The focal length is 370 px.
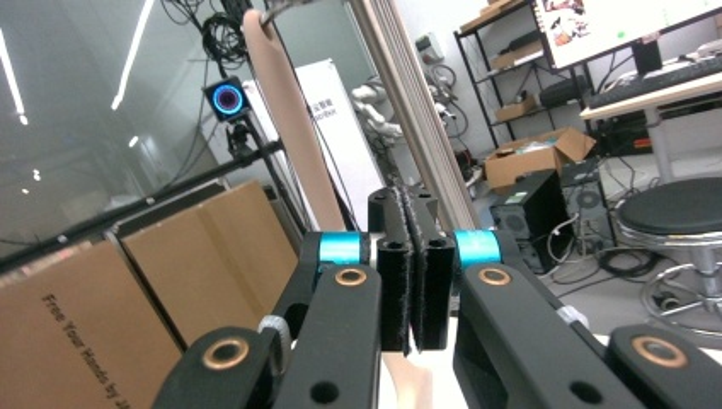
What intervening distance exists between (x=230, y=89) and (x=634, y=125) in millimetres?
2403

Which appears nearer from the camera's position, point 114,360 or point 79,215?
point 114,360

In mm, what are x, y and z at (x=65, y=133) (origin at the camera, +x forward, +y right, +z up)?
(2227, -1795, 424)

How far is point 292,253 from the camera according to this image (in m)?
2.191

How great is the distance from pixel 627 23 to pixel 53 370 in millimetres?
2553

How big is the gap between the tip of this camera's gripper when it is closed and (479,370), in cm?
5.4

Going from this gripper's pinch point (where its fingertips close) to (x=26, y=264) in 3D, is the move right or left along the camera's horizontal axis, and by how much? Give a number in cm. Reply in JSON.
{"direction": "left", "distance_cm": 92.2}

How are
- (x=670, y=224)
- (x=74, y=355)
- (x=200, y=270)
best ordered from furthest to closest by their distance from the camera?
(x=200, y=270), (x=74, y=355), (x=670, y=224)

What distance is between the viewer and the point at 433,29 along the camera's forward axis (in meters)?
3.107

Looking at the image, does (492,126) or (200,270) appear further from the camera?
(492,126)

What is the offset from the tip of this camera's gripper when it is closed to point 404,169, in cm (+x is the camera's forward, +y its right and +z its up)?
(305.2, 35.9, 29.7)

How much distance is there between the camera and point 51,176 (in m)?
2.165

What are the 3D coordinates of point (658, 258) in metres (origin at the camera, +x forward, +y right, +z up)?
(1.381, 1.117, -0.205)

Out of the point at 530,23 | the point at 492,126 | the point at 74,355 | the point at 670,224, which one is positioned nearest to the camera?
the point at 670,224

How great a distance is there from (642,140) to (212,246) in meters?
2.628

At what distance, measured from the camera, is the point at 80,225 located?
1.065 metres

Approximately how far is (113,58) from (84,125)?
1.604 feet

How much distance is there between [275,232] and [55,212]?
51.03 inches

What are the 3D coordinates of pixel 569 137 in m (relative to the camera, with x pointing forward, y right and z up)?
(2.369, 1.341, 0.428)

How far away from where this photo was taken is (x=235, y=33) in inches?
51.53

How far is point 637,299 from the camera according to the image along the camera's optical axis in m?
1.250

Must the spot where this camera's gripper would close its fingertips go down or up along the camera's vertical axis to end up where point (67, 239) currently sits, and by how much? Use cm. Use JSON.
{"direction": "down", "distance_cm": 9.5}

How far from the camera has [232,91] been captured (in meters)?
1.247

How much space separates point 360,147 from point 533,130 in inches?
55.07

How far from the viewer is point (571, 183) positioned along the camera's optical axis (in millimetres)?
1549

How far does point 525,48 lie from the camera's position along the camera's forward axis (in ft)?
8.457

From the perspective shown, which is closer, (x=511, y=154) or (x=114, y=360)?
(x=114, y=360)
